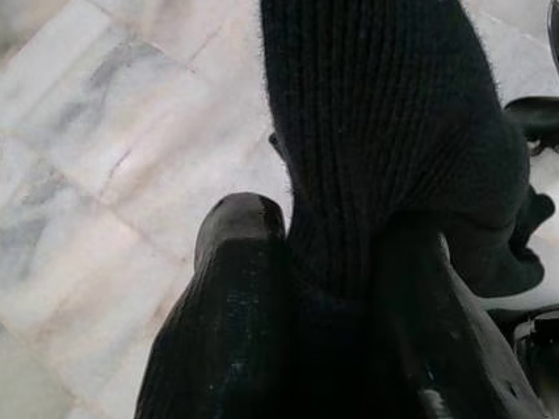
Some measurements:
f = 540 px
**What distance separates the point at (91, 329) from the camera, in m?**
0.83 meters.

**What depth does the camera see the point at (83, 386) at, in m?**
0.82 meters.

**Pick the farther one: the point at (66, 8) or the point at (351, 171).**
The point at (66, 8).

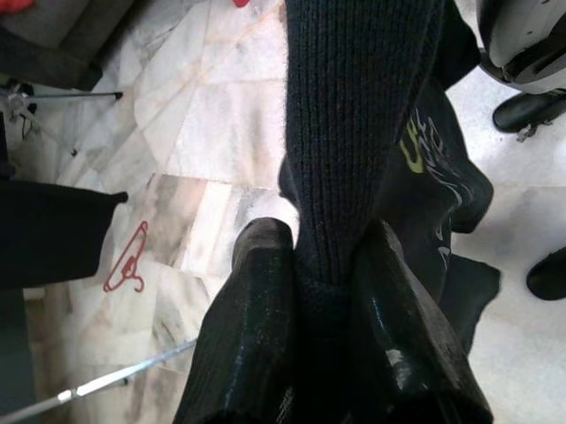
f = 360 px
**What distance separates the point at (230, 171) from the camera, in m?**
1.05 meters.

**What depth does the camera see the point at (493, 123) at, in m?**
0.71 meters.

**Pick the farther one: the point at (372, 283) or the point at (217, 107).**
The point at (217, 107).

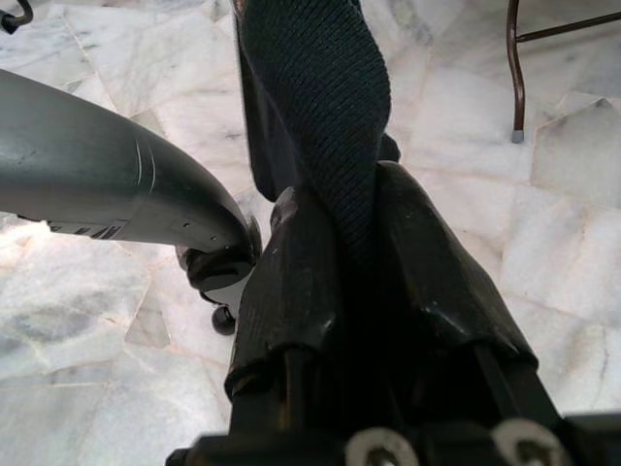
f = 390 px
**What distance separates the point at (188, 54) from the camera, in m?**
1.14 meters.

**What depth does the camera see the point at (506, 166) at, in m?**
0.88 meters.

**Pick the farther one: the point at (116, 315) or the point at (553, 366).**
The point at (116, 315).

